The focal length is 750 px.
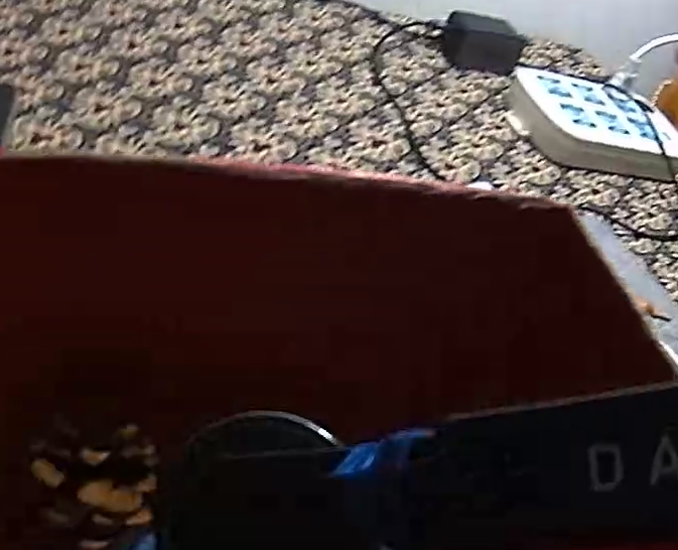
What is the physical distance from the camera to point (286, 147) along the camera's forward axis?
1.454ft

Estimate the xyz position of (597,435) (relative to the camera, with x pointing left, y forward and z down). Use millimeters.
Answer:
(-30, 81, 18)

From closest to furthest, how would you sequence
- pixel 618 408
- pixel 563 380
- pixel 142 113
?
pixel 618 408 → pixel 563 380 → pixel 142 113

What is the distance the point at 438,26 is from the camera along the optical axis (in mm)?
622

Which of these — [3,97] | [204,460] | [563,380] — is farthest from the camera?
[3,97]

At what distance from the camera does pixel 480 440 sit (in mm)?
93

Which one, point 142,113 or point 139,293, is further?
point 142,113

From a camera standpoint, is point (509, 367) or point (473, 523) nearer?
point (473, 523)

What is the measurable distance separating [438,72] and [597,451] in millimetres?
547

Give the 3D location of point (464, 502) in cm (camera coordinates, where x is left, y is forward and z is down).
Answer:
(-1.7, 9.3, 2.9)

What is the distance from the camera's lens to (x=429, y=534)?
0.10 metres

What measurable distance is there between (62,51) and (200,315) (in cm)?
29.0

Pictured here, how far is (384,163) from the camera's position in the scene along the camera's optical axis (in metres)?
0.47

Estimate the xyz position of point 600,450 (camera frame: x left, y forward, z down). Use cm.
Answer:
(-3.0, 8.0, 1.9)

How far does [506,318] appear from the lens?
275 millimetres

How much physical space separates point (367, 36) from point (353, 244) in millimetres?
404

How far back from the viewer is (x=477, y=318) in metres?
0.28

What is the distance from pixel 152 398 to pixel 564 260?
0.15 m

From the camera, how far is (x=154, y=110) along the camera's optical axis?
1.395 ft

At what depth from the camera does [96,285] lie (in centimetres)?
21.5

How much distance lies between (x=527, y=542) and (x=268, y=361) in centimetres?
18.1

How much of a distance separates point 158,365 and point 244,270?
0.05 m

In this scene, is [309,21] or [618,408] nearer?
[618,408]
